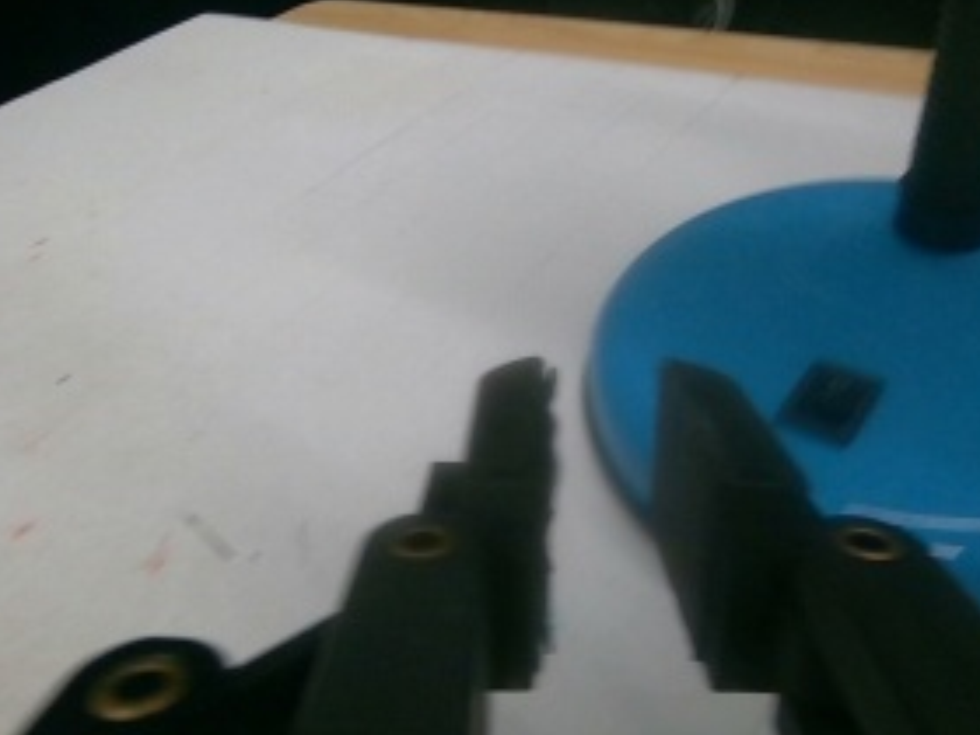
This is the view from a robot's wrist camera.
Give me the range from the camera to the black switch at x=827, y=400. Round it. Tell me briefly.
Seen from the camera, the black switch at x=827, y=400 lies at a depth of 0.16 meters.

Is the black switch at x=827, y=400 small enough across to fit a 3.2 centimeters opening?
yes

